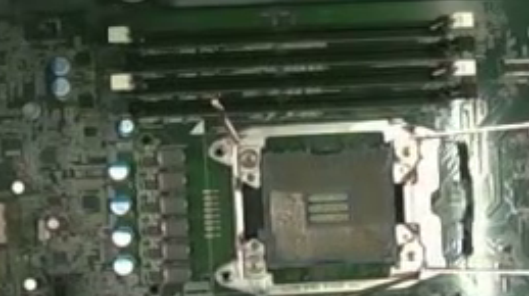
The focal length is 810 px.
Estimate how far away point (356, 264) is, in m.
0.36
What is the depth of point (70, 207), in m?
0.36
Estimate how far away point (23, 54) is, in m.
0.35
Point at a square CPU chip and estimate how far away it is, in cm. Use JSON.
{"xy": [329, 201], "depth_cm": 35.8}
